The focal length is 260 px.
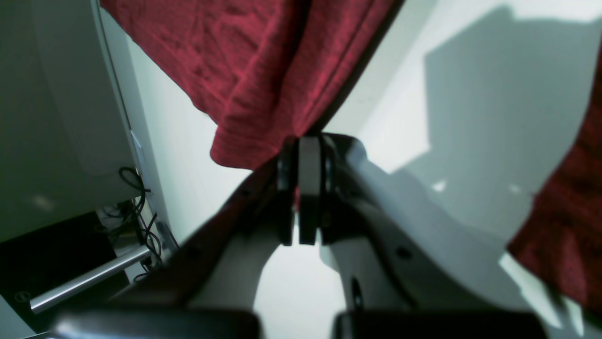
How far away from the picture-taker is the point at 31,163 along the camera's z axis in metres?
0.510

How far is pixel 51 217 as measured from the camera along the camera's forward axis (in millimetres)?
584

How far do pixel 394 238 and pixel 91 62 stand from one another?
2.132 feet

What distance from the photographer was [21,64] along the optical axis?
0.435m

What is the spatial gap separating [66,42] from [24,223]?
412 millimetres

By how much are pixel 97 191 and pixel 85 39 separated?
34.9cm

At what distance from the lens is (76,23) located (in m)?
0.444

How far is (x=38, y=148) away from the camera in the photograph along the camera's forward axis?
0.506 meters

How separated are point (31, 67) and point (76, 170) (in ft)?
0.735

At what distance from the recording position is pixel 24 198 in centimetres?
53.1

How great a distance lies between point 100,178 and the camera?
611mm

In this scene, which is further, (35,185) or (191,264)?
(35,185)

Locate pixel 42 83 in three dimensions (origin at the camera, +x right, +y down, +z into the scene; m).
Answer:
(-0.488, -0.164, 0.462)

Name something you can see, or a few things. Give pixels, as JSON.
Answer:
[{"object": "metal bar", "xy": [90, 280]}]

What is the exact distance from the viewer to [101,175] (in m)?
0.608

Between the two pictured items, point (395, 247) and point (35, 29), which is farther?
point (35, 29)

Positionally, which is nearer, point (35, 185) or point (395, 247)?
point (395, 247)

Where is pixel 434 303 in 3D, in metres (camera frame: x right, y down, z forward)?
(0.026, 0.027, 0.052)
